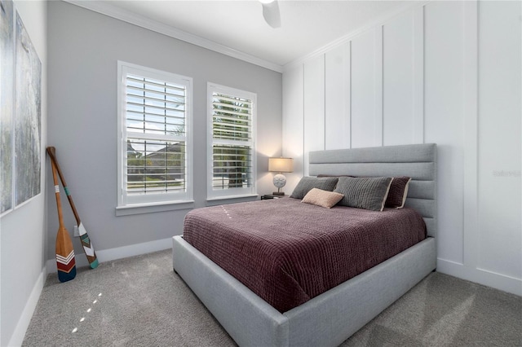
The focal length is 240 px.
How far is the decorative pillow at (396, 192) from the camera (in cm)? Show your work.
Edge pixels: (402, 176), (393, 208)
Actual span ≈ 33.5 cm
Span in pixels = √((402 − 393)² + (208 − 176)²) = 33 px
Depth = focal length × actual span ÷ span in pixels = 240 × 33.5 ÷ 33 = 243.6 cm
